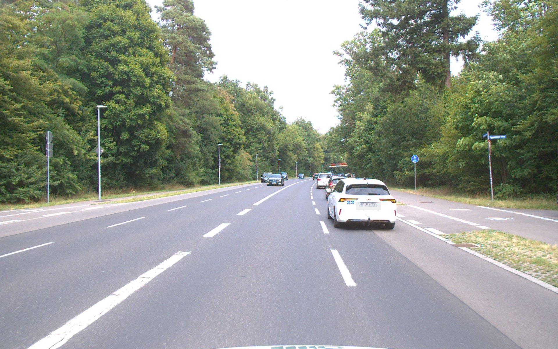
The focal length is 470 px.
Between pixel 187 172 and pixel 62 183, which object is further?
pixel 187 172

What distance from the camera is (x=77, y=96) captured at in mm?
31106

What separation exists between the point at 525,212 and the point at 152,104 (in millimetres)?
27129

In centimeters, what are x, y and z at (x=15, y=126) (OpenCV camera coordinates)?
(-1372, -222, 2400)

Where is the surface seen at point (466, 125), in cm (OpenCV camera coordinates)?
(1142, -274, 2926)

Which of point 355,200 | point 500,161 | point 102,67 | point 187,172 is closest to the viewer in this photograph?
point 355,200

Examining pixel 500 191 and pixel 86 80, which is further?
pixel 86 80

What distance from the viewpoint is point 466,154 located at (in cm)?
2761

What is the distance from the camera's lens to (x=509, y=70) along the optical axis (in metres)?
28.3

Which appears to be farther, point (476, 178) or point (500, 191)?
point (476, 178)

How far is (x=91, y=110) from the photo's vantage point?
32329 mm

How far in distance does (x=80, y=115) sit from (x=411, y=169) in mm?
30269

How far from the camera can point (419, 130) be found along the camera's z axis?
4966 centimetres

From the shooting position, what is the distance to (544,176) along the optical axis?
86.7 ft

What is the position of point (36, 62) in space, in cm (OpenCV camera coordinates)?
(-1298, -545, 2465)

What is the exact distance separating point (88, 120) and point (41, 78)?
3.88m

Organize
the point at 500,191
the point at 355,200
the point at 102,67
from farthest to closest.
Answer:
the point at 102,67 > the point at 500,191 > the point at 355,200

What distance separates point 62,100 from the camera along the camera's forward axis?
29.7 m

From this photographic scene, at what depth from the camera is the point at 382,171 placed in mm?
66597

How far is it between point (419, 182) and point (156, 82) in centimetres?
2673

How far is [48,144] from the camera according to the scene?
2781cm

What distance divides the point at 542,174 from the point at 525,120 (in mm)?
3711

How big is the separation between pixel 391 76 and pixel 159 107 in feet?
60.9
